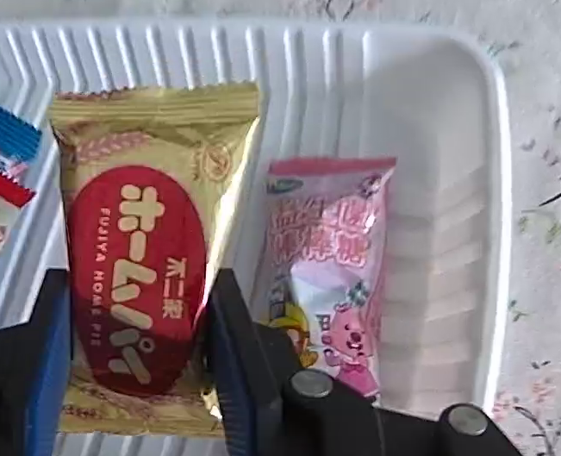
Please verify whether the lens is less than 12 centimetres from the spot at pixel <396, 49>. no
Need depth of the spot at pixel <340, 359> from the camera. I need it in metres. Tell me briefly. The depth of the spot at pixel <340, 359> is 0.146 metres.
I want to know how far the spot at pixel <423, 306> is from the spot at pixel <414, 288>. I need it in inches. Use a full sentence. A straight line from the spot at pixel <423, 306> to the spot at pixel <414, 288> would be 0.3 inches long.
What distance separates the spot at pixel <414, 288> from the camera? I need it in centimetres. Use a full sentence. The distance between the lens and the spot at pixel <414, 288> is 16.0 centimetres.
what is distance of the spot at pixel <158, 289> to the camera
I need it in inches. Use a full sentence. Seen from the camera, the spot at pixel <158, 289> lies at a depth of 4.1 inches.
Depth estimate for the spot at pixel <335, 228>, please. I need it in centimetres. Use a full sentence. The range from the camera to the spot at pixel <335, 228> is 15.9 centimetres.
